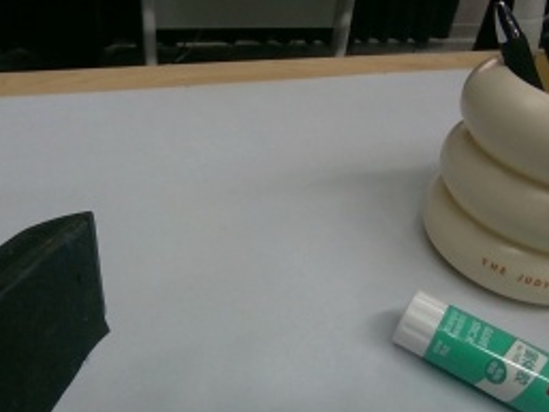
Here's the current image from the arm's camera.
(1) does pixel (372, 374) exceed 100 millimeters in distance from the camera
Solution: yes
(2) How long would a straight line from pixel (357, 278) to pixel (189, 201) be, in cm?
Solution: 10.5 centimeters
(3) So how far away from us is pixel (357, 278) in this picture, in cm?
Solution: 23.1 centimeters
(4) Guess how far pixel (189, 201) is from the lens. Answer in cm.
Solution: 26.7 centimeters
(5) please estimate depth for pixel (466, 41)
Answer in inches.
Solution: 108.4 inches
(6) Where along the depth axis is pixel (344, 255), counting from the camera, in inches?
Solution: 9.6 inches
